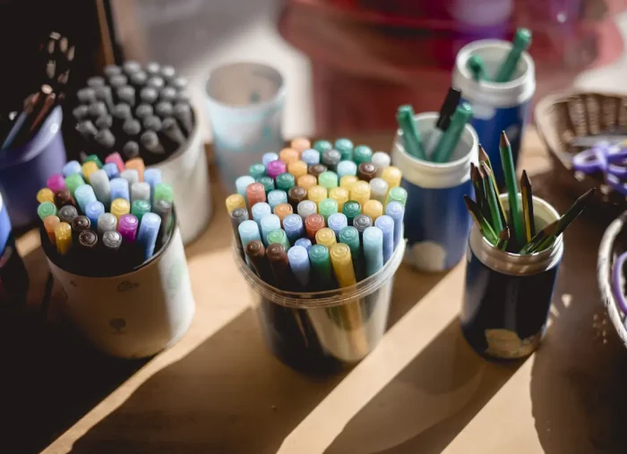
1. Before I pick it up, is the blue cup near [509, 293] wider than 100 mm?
Nope.
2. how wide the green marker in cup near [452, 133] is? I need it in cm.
Approx. 1 cm.
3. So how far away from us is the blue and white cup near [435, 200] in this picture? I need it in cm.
Approx. 80 cm.
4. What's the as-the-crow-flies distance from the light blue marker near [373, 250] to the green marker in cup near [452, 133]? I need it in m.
Approx. 0.14 m.
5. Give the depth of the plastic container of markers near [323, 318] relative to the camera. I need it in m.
Approx. 0.73 m.
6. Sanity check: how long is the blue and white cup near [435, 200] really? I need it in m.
Approx. 0.12 m.
